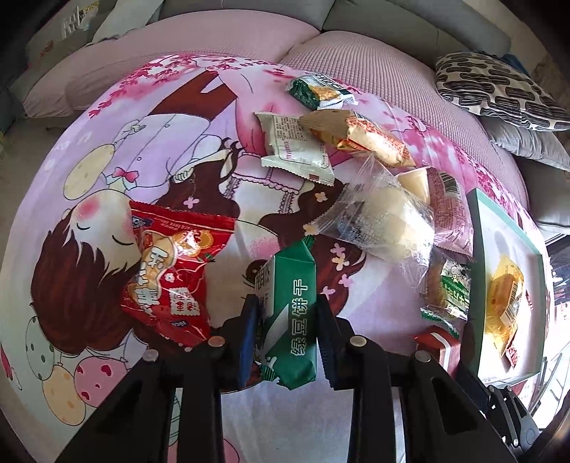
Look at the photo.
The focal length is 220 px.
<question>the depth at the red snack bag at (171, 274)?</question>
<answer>10.5 cm.</answer>
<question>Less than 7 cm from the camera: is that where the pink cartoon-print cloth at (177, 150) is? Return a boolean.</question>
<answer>False</answer>
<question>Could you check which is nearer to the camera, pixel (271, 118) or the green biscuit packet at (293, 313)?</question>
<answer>The green biscuit packet at (293, 313).</answer>
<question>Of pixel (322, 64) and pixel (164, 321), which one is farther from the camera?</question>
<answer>Pixel (322, 64).</answer>
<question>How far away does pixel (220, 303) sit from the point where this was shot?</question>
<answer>13.7 cm.</answer>
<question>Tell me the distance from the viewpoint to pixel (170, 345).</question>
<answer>12.1 cm.</answer>
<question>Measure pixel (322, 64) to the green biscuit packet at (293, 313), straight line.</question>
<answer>41.1 cm.</answer>
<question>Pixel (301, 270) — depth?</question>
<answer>11.0 cm.</answer>
